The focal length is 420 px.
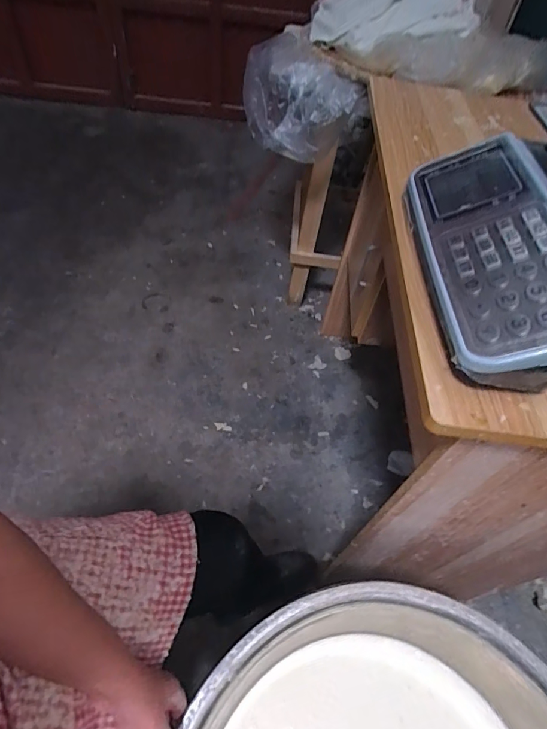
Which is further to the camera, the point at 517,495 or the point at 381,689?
the point at 381,689

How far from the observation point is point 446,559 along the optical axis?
2.280ft

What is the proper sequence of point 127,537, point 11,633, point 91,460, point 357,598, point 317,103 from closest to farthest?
point 11,633 → point 127,537 → point 357,598 → point 317,103 → point 91,460

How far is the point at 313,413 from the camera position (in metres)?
1.187

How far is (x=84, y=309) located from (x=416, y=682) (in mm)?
1287

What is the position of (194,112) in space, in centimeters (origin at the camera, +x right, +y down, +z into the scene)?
(-39.3, -125.1, 209.6)

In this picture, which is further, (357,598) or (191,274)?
(191,274)

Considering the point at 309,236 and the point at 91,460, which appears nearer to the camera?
the point at 91,460

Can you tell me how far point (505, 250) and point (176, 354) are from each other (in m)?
1.016

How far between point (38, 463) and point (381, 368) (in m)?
0.957

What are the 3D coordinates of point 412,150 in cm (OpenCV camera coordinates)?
(20.9, -32.3, 63.8)

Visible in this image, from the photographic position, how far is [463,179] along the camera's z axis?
18.83 inches

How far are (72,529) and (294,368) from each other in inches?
33.82

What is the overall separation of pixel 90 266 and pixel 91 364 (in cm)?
48.3

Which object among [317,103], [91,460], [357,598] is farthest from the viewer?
[91,460]

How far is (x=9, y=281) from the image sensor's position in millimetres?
1498

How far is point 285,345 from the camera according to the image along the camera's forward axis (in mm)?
1304

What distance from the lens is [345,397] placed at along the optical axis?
48.13 inches

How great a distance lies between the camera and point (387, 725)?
56.9 cm

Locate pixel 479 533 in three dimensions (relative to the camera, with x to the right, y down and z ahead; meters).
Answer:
(0.286, 0.235, 0.587)

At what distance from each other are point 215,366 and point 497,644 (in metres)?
0.920

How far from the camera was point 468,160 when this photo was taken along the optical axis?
1.613 ft

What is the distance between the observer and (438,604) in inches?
22.20
